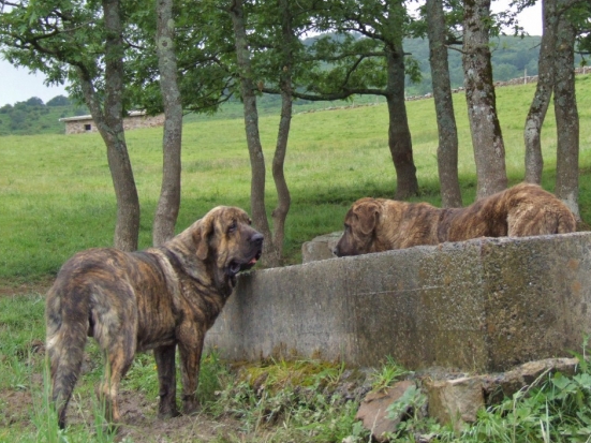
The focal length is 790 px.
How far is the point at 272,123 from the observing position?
5714 centimetres

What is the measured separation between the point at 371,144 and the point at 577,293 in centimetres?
3581

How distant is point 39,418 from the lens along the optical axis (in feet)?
13.5

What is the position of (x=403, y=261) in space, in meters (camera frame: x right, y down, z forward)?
(0.76, 0.28, 5.57)

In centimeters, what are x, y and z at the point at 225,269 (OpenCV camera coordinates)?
(-64, 44, 725)

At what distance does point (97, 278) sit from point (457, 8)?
49.8 ft

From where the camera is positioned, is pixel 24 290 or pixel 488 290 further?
pixel 24 290

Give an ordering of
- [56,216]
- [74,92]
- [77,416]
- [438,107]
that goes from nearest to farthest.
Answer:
1. [77,416]
2. [438,107]
3. [74,92]
4. [56,216]

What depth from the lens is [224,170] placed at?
35.0m

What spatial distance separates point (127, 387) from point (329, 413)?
3281 millimetres

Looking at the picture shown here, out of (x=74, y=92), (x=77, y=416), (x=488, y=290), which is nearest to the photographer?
(x=488, y=290)

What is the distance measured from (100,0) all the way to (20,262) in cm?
649

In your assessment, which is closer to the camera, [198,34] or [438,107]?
[438,107]

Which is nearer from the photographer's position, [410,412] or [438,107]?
[410,412]

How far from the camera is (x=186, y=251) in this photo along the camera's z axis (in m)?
7.32

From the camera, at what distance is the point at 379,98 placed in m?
72.4

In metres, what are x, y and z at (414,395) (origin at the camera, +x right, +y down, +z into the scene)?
(0.76, 1.11, 5.05)

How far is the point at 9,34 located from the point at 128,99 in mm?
4905

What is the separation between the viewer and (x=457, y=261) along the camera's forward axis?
5.07 metres

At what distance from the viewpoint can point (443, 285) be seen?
5.17 metres

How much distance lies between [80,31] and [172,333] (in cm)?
804

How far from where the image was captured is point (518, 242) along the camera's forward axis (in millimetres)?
4948

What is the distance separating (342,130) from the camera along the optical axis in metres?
48.7
